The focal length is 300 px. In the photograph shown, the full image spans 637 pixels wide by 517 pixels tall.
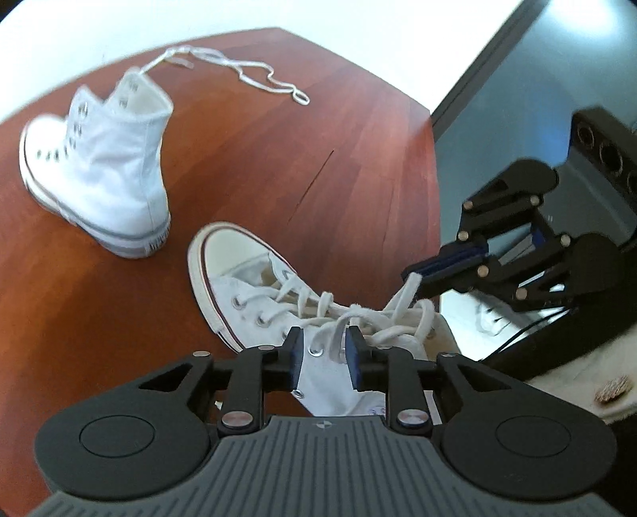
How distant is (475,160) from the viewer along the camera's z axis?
3.964 feet

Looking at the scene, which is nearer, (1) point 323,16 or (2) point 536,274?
(2) point 536,274

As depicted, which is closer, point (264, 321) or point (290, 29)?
point (264, 321)

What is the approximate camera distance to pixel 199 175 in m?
0.312

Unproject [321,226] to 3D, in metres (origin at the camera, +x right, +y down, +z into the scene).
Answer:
(-0.005, -0.041, 0.354)

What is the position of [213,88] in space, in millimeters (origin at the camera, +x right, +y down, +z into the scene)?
(-197, -302, 430)

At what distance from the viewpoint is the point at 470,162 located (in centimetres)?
122.3

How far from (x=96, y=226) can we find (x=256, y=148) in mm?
248

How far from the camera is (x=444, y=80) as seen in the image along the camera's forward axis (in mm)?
908

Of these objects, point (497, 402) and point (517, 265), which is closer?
point (497, 402)

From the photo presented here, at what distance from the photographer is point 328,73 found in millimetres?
724

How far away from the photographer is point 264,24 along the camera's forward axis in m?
0.789

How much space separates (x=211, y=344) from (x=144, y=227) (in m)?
0.109

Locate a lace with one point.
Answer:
[336, 338]

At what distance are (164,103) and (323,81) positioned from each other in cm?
61.1

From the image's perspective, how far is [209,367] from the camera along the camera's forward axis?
8.5 centimetres

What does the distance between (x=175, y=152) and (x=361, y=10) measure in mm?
950

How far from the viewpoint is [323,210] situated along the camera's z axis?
1.219 feet
